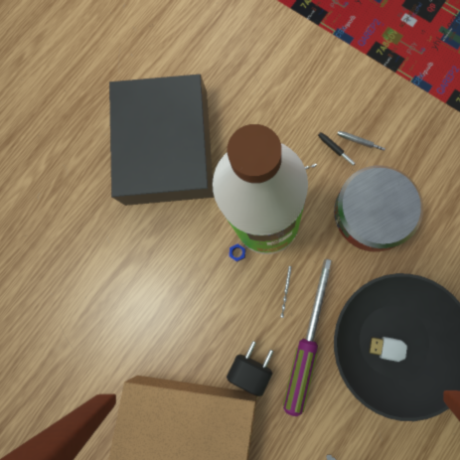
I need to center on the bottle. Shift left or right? Left.
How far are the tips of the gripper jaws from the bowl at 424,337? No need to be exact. About 294 millimeters.
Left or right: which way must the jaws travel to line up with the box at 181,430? Left.
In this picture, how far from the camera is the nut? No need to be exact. About 382 millimeters.
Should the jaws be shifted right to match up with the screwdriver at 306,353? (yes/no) Yes.
